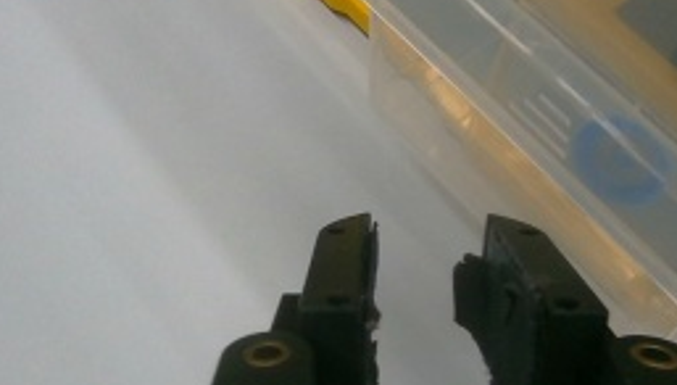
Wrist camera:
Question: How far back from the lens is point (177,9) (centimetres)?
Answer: 34.9 cm.

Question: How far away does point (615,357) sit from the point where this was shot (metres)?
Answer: 0.069 m.

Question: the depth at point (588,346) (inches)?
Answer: 2.9 in.

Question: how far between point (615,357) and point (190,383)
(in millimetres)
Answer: 230 mm.

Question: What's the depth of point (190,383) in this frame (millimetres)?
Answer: 264 mm.

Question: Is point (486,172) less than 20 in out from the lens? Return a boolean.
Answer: True

